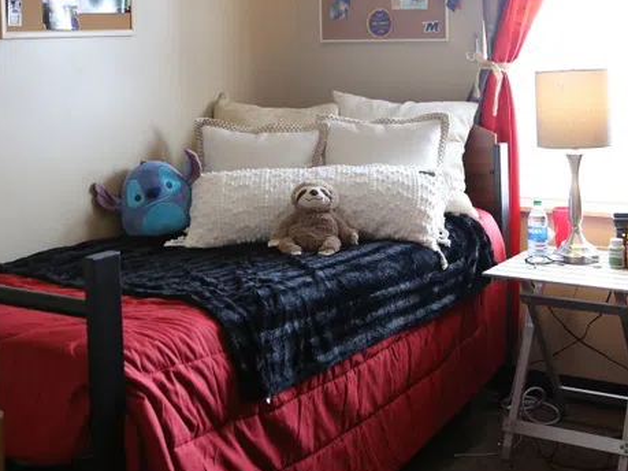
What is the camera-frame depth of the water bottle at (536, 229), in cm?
344.7
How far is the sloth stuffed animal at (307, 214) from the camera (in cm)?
303.5
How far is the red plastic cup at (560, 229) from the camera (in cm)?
348.2
